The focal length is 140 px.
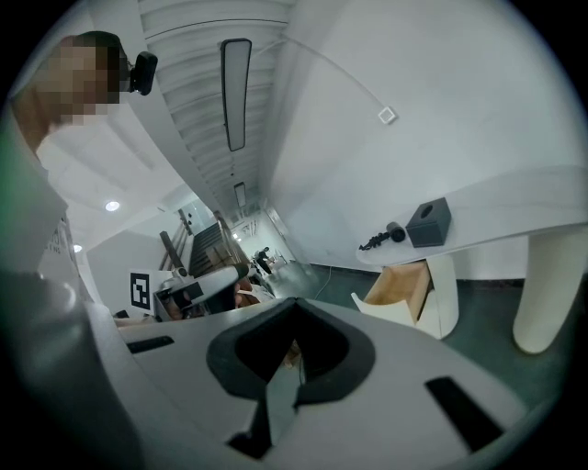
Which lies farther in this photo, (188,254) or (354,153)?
(188,254)

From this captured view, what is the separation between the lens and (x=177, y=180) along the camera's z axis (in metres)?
3.453

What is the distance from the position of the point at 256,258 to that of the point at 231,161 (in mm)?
3212

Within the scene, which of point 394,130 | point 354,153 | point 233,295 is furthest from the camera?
point 354,153

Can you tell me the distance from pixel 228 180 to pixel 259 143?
974 millimetres

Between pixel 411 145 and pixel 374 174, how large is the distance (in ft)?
1.137

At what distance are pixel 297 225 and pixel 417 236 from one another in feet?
7.808

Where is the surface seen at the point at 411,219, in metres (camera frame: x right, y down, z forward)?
(0.442, -0.047, 0.444)

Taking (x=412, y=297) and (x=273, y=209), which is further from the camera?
(x=273, y=209)

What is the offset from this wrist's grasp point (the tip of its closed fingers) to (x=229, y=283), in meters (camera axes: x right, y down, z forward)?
(-0.085, 0.017, 0.066)

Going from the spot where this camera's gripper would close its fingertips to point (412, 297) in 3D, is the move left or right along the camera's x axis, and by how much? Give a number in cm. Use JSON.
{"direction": "right", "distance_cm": 44.1}

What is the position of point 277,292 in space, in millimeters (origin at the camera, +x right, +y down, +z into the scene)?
(-437, 1365, 2973)

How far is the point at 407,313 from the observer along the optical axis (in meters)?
0.326

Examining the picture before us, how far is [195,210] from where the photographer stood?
499.4 centimetres

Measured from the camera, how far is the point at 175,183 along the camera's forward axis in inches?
135.35

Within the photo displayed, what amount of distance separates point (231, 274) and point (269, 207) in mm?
3554

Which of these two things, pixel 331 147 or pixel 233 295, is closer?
pixel 233 295

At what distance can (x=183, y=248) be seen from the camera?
315.1 cm

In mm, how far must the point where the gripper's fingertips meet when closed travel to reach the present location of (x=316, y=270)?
2915

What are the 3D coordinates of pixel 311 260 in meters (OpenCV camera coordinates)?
(0.363, 0.656, 3.176)

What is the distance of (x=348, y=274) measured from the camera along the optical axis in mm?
2015

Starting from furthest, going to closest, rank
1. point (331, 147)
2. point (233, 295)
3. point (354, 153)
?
point (331, 147) → point (354, 153) → point (233, 295)

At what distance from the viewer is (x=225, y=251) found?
103.2 centimetres

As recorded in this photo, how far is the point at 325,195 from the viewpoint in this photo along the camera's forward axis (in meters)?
1.533

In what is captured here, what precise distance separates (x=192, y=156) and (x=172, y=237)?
261.1 centimetres

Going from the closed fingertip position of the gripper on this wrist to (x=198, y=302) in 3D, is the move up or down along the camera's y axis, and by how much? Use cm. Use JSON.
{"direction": "down", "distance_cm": 4.7}

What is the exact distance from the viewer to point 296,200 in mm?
2201
